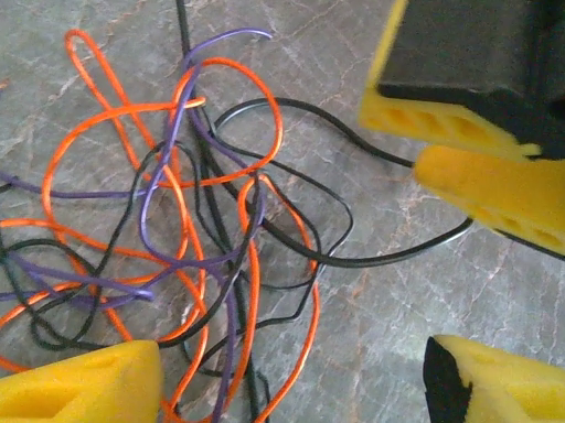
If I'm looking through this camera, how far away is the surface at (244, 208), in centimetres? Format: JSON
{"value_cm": 15.9}
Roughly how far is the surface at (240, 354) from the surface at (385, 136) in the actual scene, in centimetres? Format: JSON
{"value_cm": 12.1}
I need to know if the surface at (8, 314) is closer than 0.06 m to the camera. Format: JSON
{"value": false}
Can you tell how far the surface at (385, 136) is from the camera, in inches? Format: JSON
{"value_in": 8.1}
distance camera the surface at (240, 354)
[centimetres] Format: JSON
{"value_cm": 14.7}
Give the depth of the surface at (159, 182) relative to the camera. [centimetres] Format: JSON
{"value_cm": 14.9}
